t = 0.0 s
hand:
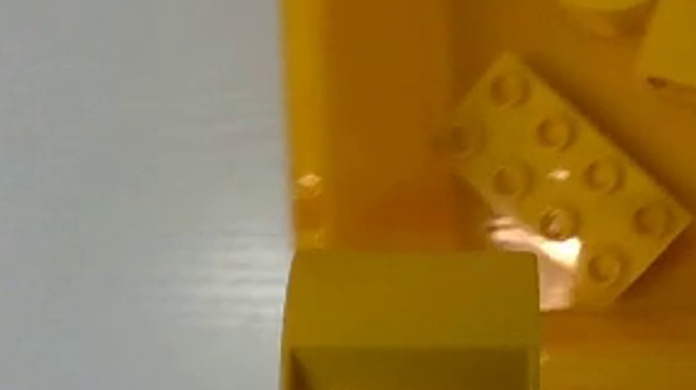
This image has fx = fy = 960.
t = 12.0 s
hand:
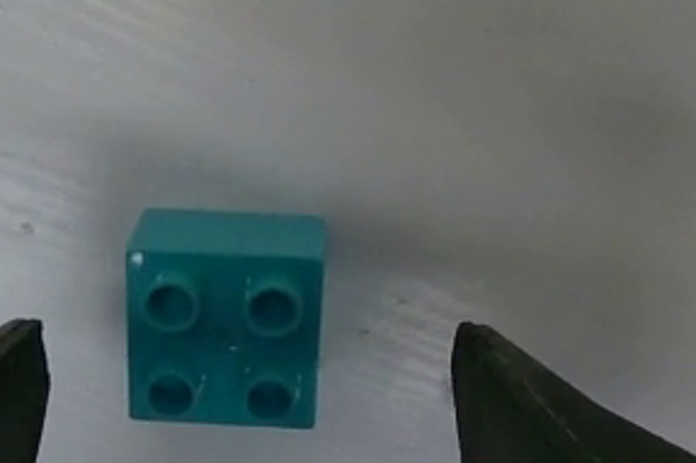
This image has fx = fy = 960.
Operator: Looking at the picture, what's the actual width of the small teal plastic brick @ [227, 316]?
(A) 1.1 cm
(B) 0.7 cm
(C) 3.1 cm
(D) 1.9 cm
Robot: (C)
